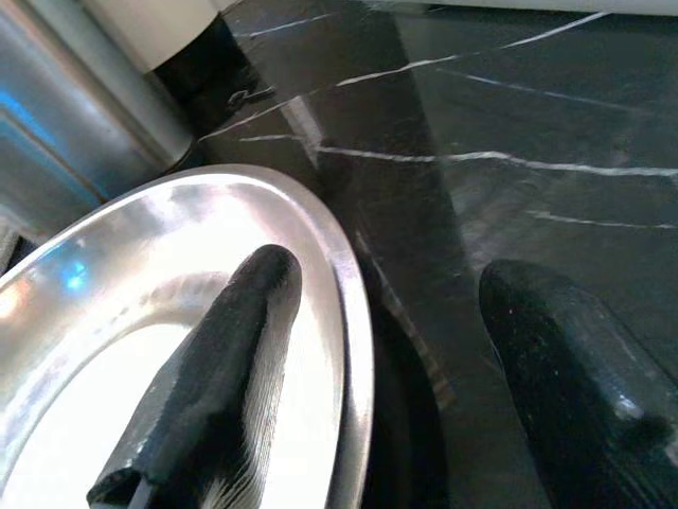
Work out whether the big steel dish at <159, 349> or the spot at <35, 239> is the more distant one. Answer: spot at <35, 239>
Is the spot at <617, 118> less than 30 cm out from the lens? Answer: Yes.
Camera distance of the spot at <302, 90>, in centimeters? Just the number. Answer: 26.9
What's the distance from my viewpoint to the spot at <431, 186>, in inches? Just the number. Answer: 6.4
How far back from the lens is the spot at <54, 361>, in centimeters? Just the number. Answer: 18.0
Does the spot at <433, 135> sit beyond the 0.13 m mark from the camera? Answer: Yes.
